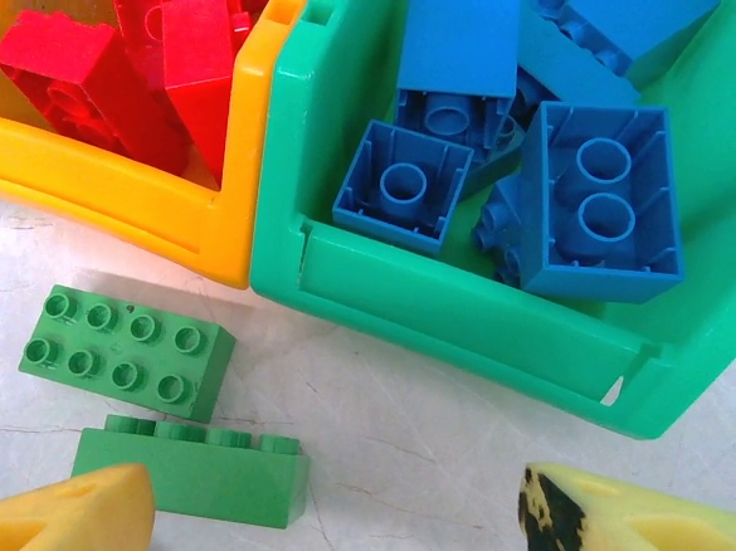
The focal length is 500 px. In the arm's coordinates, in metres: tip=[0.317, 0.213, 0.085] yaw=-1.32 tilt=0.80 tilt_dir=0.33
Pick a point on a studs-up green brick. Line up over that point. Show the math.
Studs-up green brick: pixel (152, 359)
Spot straight below the gripper: (352, 485)
Offset right in the image ≈ -0.063 m
Offset up in the image ≈ 0.039 m
Image right, in the arm's axes = (cos(yaw), sin(yaw)) = (cos(-1.32), sin(-1.32)) = (0.248, -0.969)
Image up, in the arm's axes = (-sin(yaw), cos(yaw)) = (0.969, 0.248)
Move = offset right × image right + offset up × image up = -0.063 × (0.248, -0.969) + 0.039 × (0.969, 0.248) = (0.022, 0.071) m
Goal = tip + move = (0.317, 0.213) + (0.022, 0.071) = (0.339, 0.284) m
Length of the move = √(0.022² + 0.071²) = 0.074 m
Already lined up (within 0.02 m)? 0.074 ≥ 0.02, so no
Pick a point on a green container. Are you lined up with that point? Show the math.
Green container: pixel (625, 367)
Spot straight below the gripper: (352, 485)
Offset right in the image ≈ 0.071 m
Offset up in the image ≈ 0.028 m
Image right, in the arm's axes = (cos(yaw), sin(yaw)) = (cos(-1.32), sin(-1.32)) = (0.248, -0.969)
Image up, in the arm's axes = (-sin(yaw), cos(yaw)) = (0.969, 0.248)
Move = offset right × image right + offset up × image up = 0.071 × (0.248, -0.969) + 0.028 × (0.969, 0.248) = (0.045, -0.062) m
Goal = tip + move = (0.317, 0.213) + (0.045, -0.062) = (0.362, 0.151) m
Length of the move = √(0.045² + (-0.062)²) = 0.077 m
Lined up (within 0.02 m)? 0.077 ≥ 0.02, so no
